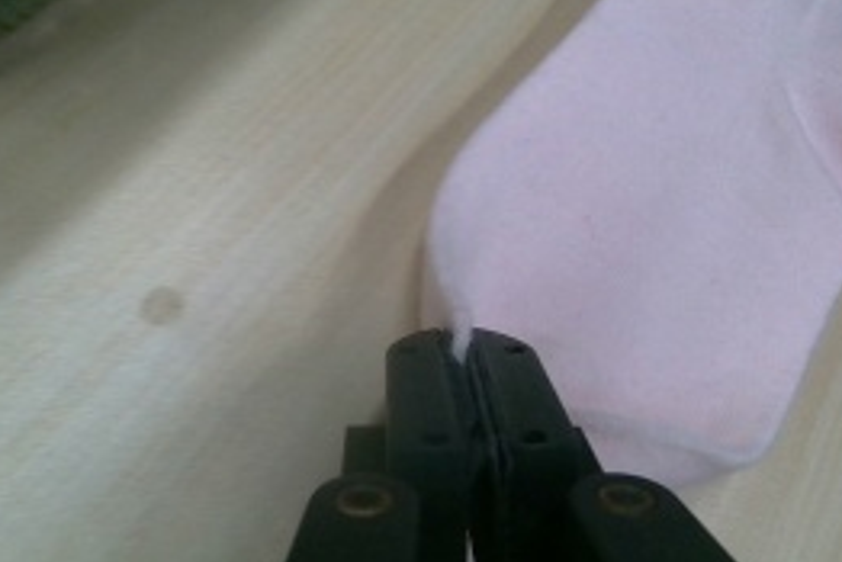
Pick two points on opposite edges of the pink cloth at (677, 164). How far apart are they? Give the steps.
Real span ~ 8.2 cm
Edges: (547, 59), (837, 293)
Apparent span = sqrt((837 - 547)**2 + (293 - 59)**2) = 373 px
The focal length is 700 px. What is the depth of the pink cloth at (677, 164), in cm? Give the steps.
Distance from the camera = focal length * real span / apparent span = 700 * 8.2 / 373 = 15.4 cm
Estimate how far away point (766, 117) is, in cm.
16.1
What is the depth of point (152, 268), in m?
0.109
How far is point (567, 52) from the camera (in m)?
0.148
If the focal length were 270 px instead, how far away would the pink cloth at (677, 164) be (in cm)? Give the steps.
Distance from the camera = focal length * real span / apparent span = 270 * 8.2 / 373 = 5.9 cm
